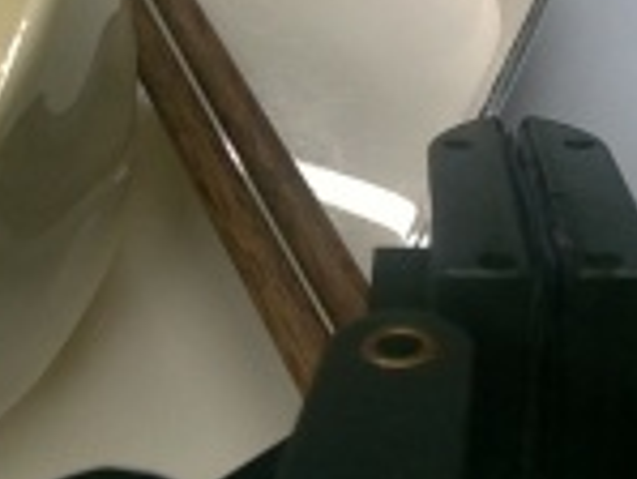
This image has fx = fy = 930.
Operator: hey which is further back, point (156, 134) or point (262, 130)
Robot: point (156, 134)
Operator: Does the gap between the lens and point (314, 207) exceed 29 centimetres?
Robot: No
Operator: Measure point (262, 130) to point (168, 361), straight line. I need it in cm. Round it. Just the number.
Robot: 4
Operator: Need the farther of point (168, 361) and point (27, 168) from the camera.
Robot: point (168, 361)
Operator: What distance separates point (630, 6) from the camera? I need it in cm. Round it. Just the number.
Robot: 16
